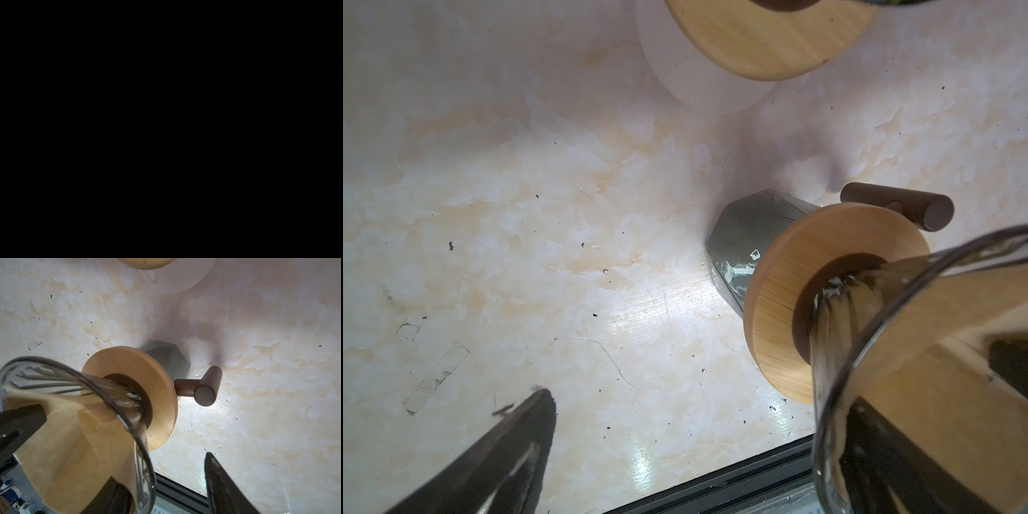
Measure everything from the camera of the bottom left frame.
(1) how far till the fingertips are even with the dark brown handle at 207,388
Solution: Approx. 1.6 inches.
(2) Calculate the gripper-frame translation, excluding approach, that aligns the gripper with the dark brown handle at 207,388.
Solution: 1.3 inches right; 1.1 inches up.
(3) Hey, is the wooden collar at 160,381 within 0.99 inches of your fingertips right now? True or false?
Solution: False.
